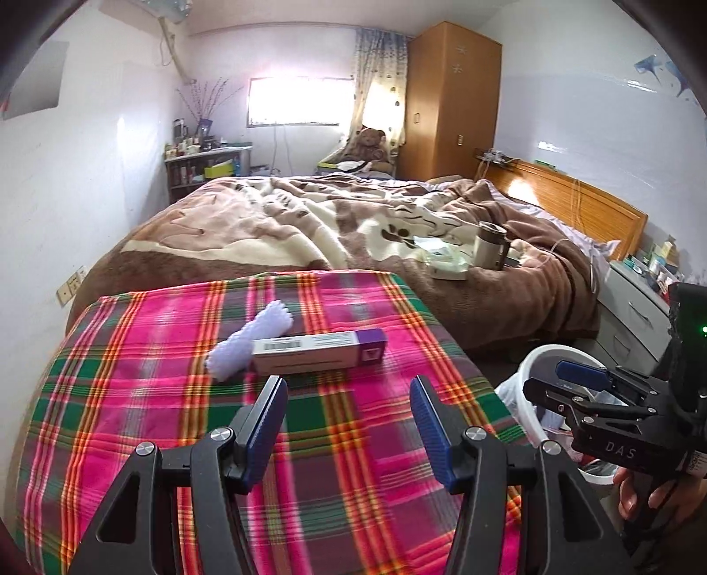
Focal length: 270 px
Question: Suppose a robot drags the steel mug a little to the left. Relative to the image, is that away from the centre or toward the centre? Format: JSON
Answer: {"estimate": "toward the centre"}

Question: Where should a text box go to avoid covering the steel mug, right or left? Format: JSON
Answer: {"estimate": "left"}

